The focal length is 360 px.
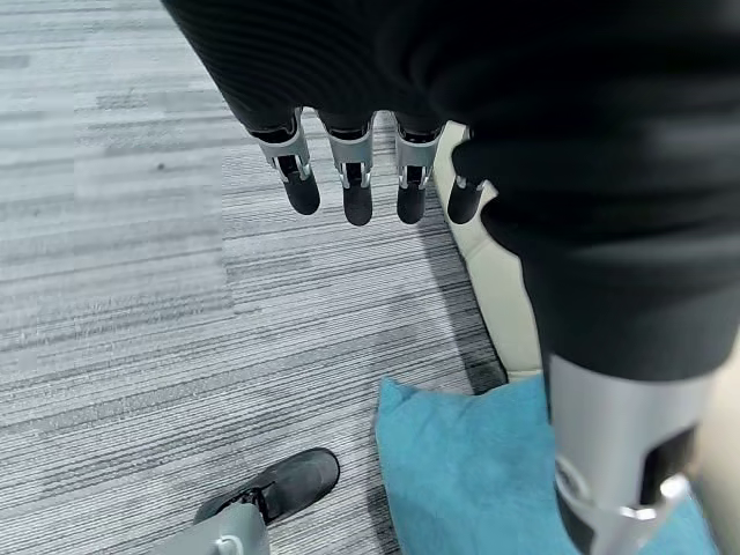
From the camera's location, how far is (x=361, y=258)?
633 mm

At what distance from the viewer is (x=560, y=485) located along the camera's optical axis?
82 millimetres

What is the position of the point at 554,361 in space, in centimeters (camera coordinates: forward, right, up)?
(7.0, 3.4, -1.2)

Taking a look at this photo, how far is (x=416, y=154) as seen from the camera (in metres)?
0.158

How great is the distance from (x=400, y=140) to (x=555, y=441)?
128 millimetres

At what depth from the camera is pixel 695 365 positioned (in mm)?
57

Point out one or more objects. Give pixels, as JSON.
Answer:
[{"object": "blue cushion", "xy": [487, 487]}]

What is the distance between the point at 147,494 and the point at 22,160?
56.8cm

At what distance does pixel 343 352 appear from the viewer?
0.577 m

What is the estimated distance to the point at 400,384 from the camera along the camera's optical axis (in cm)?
57.4

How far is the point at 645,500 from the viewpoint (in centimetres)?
7.0

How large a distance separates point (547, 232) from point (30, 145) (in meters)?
0.847

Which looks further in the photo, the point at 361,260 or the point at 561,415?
the point at 361,260

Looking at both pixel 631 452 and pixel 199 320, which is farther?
pixel 199 320

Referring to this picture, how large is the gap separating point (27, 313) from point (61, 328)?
5.3 centimetres

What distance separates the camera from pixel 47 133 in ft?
1.995

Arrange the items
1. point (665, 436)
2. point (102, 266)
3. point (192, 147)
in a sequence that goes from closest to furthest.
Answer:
point (665, 436), point (102, 266), point (192, 147)

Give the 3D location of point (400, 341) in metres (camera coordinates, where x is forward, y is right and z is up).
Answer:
(0.599, 0.037, -0.072)
